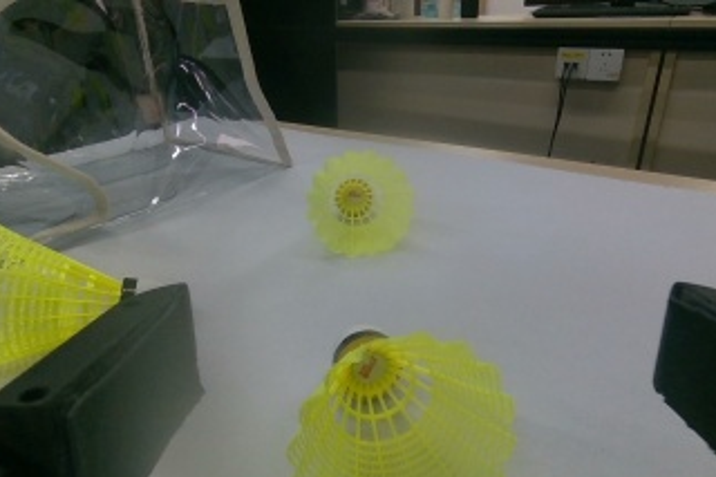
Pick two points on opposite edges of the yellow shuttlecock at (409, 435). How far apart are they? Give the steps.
Physical size ~ 6.5 cm
Opposite edges: (301, 431), (513, 440)
Size in the image = sqrt((513 - 301)**2 + (440 - 431)**2) = 212 px
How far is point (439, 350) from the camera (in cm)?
14.4
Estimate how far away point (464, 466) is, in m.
0.158
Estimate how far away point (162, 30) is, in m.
0.393
